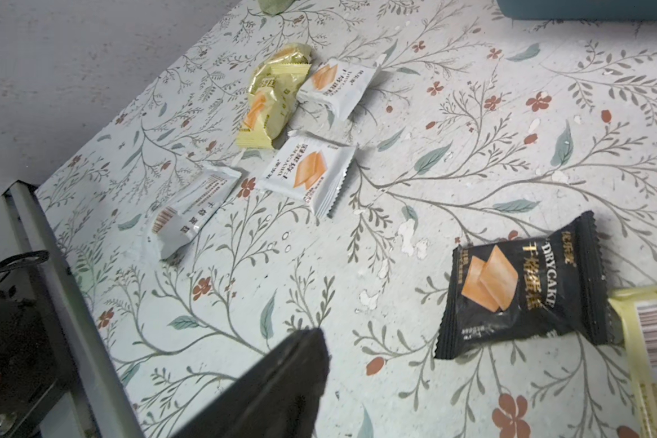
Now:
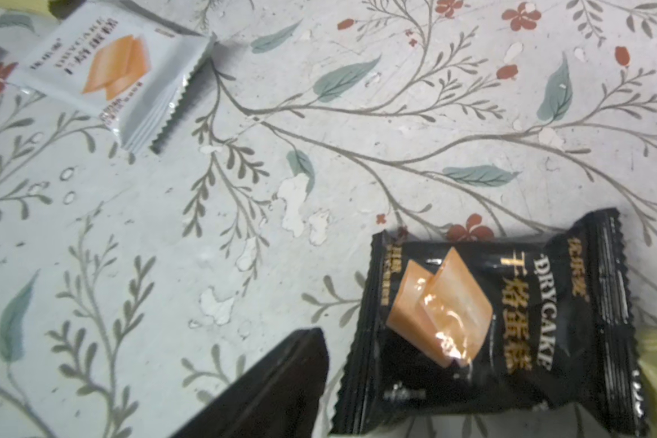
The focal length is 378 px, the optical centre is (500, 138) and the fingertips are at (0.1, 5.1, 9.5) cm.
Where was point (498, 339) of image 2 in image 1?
[522, 292]
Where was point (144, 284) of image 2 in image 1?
[330, 291]
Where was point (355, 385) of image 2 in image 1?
[448, 331]
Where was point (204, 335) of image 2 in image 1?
[363, 316]
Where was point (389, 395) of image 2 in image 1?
[465, 331]
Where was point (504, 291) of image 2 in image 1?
[524, 264]
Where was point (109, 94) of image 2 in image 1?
[307, 186]
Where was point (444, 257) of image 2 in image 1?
[491, 251]
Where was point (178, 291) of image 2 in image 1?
[347, 294]
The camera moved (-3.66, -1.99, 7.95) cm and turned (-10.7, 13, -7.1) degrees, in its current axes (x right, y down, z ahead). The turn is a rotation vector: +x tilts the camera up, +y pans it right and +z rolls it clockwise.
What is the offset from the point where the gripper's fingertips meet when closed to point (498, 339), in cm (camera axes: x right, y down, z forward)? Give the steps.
Match in image 1: (522, 292)
Lens distortion: small
With the camera's turn undone = (522, 292) rotated by (10.7, -13, 7.1) degrees = (422, 213)
Parallax in y = 213 - 339 = -126 px
Pixels from centre = 213 - 138 = 75 px
Depth = (focal length * move down - pixels from centre * move ahead) / parallax = (378 * (-1.99) - 75 * 7.95) / (-126) = (-752.22 - 596.25) / (-126) = -1348.47 / (-126) = 10.7 cm
Right of the camera ≈ -0.1 cm
Down from the camera ≈ 5.3 cm
Offset = (right, down, depth) - fingertips = (-0.1, 5.3, 10.7) - (0.1, 5.1, 9.5) = (-0.2, 0.2, 1.2) cm
Between the fingers? maybe
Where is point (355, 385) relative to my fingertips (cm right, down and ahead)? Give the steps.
Match in image 1: (448, 331)
Lens distortion: small
With the camera's turn undone = (448, 331) rotated by (10.7, -13, 7.1) degrees = (344, 245)
Parallax in y = 245 - 385 = -140 px
Pixels from centre = 245 - 138 = 107 px
Depth = (focal length * move down - pixels from centre * move ahead) / parallax = (378 * (-1.99) - 107 * 7.95) / (-140) = (-752.22 - 850.65) / (-140) = -1602.87 / (-140) = 11.4 cm
Right of the camera ≈ -4.4 cm
Down from the camera ≈ 7.0 cm
Offset = (right, down, depth) - fingertips = (-4.4, 7.0, 11.4) - (0.1, 5.1, 9.5) = (-4.5, 1.9, 1.9) cm
Between the fingers? no
